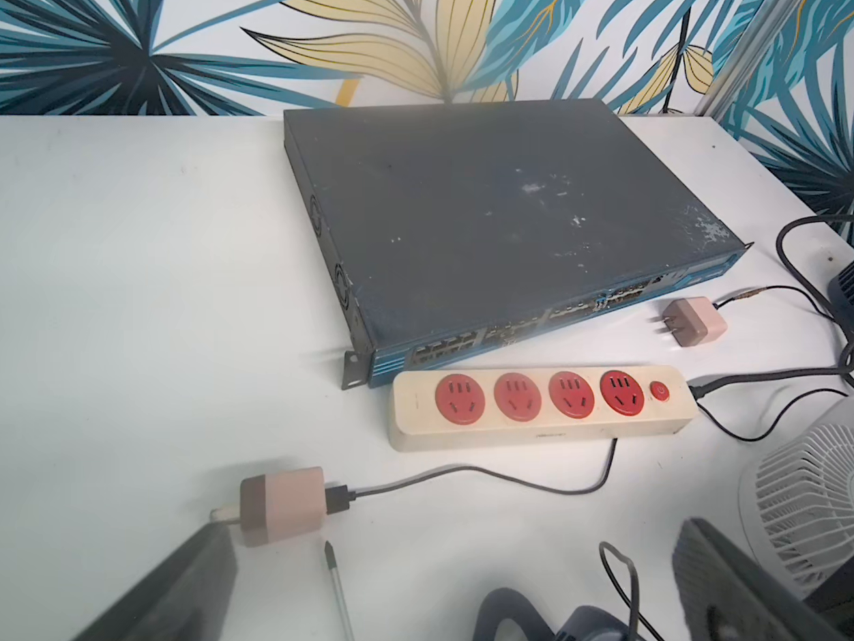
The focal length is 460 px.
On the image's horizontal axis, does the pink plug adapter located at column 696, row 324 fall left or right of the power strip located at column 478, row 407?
right
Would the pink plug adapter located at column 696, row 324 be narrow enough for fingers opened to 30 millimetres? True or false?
false
